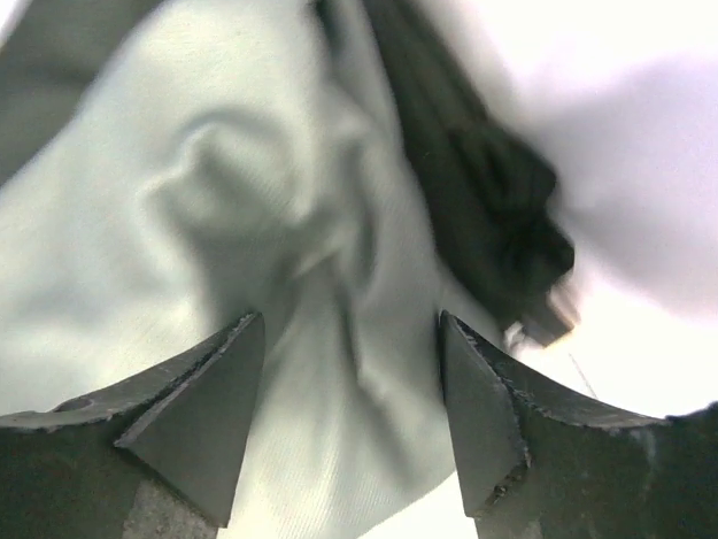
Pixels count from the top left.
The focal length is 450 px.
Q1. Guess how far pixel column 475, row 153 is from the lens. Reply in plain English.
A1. About 16.1 centimeters from the camera.

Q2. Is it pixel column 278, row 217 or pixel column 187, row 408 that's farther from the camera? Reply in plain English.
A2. Pixel column 278, row 217.

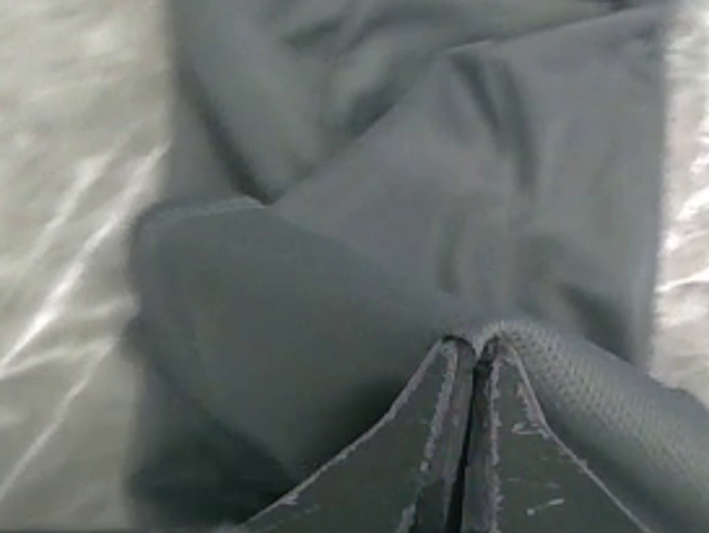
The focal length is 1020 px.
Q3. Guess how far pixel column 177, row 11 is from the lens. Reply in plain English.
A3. About 31.7 centimeters from the camera.

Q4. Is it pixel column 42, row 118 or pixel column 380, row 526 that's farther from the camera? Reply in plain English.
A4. Pixel column 42, row 118.

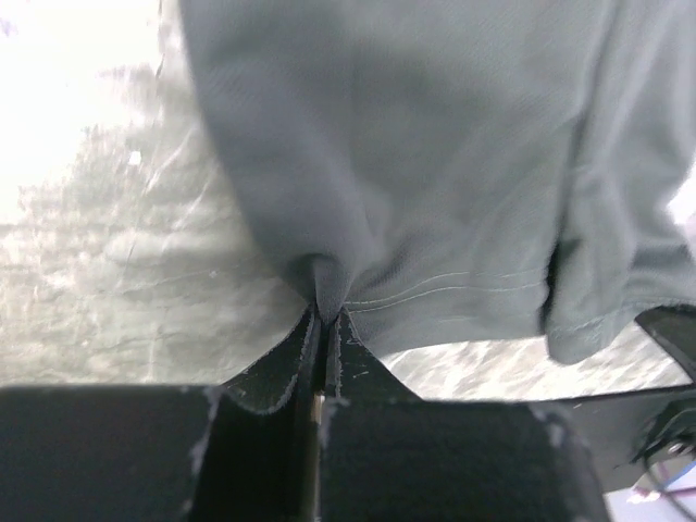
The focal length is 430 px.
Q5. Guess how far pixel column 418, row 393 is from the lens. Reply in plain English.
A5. About 21.9 centimeters from the camera.

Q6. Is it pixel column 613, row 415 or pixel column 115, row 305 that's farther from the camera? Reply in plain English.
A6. Pixel column 613, row 415.

